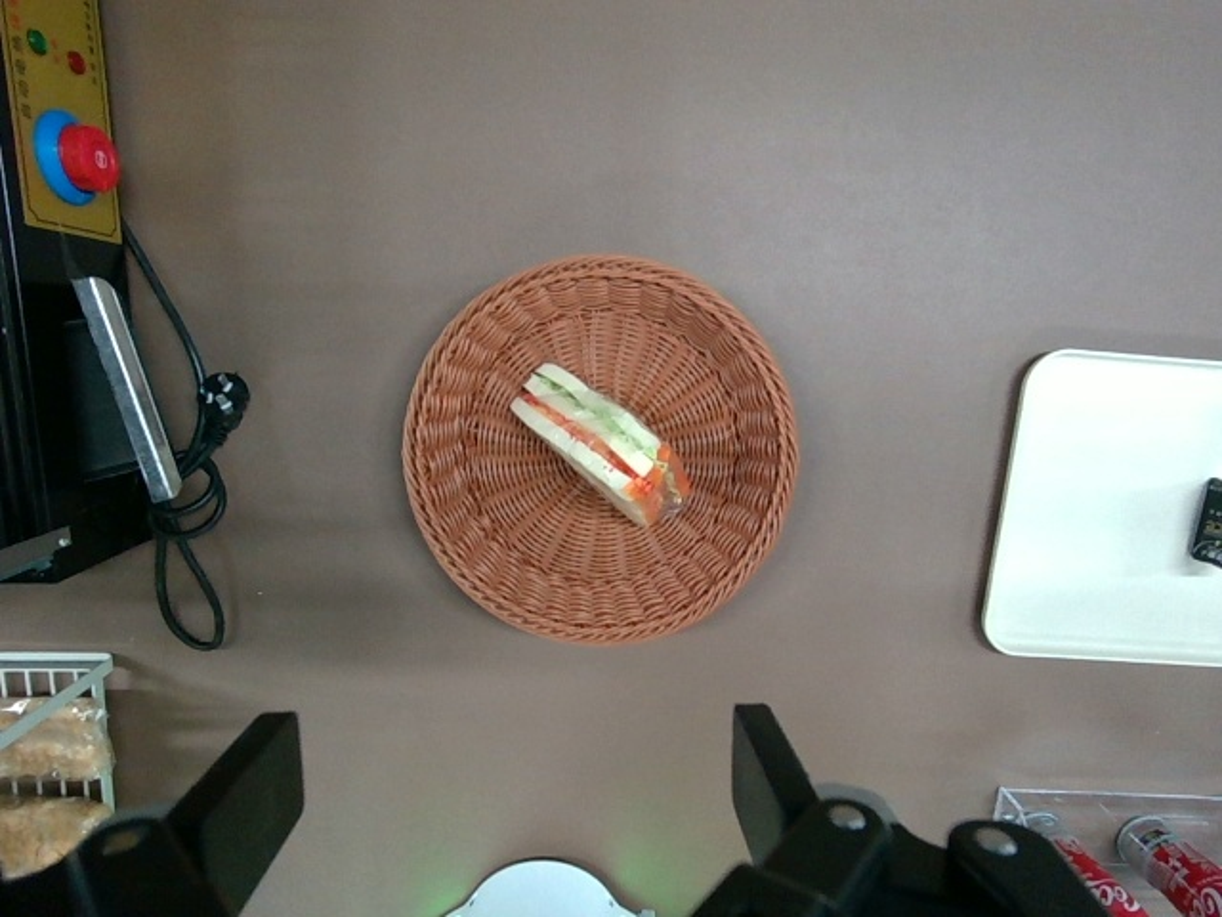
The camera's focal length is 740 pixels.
Q1. Is the basket at <545, 554> or the sandwich longer in real life? Format: JSON
A1. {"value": "basket"}

Q2. From the sandwich at <596, 434>, in which camera directions and by how much does the basket at <545, 554> lie? Left/right, up/down, forward/back please. (Unit: centimetres) Positive means right and down and forward. Format: JSON
A2. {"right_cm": -4.5, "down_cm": 9.3, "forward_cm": 10.0}

